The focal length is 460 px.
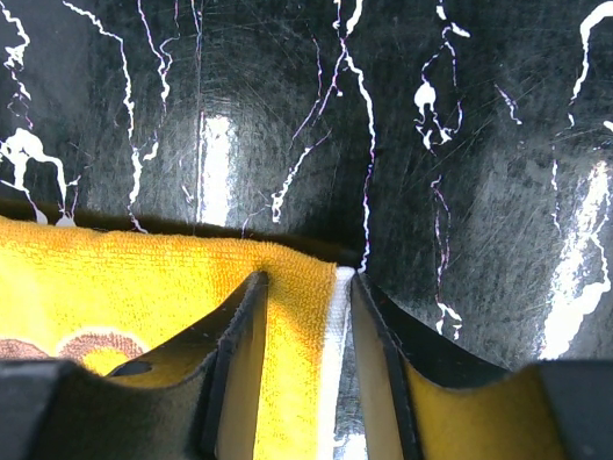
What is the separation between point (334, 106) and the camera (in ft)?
0.44

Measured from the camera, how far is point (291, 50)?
0.431 feet

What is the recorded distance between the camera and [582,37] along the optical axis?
0.387ft

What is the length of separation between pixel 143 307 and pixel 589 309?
0.15 meters

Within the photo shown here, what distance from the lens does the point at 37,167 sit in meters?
0.16

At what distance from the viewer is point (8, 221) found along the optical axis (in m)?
0.16

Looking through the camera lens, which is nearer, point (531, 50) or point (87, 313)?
point (531, 50)

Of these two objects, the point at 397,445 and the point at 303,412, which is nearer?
the point at 397,445

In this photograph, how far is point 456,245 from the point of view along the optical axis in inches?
5.60

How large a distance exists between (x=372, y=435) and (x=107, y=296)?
10.4 centimetres

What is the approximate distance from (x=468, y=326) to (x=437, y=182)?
51mm

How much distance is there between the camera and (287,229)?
150mm

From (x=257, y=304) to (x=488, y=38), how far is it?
0.10 metres

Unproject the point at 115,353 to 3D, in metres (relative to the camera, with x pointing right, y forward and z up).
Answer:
(-0.070, 0.167, -0.045)

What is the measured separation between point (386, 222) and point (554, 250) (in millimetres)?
52

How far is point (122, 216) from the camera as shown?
0.16 m

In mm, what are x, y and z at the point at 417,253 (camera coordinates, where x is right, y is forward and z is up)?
(36, 145, -8)

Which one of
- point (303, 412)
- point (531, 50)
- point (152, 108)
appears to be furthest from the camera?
point (303, 412)

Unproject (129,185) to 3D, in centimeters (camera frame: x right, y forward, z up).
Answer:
(-6.0, 15.4, 1.5)

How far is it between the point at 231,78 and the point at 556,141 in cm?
9.7

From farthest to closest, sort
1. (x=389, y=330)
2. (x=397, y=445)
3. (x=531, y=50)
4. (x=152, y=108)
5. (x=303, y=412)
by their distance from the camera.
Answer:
(x=303, y=412) → (x=152, y=108) → (x=531, y=50) → (x=389, y=330) → (x=397, y=445)

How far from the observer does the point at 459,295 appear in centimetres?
14.8
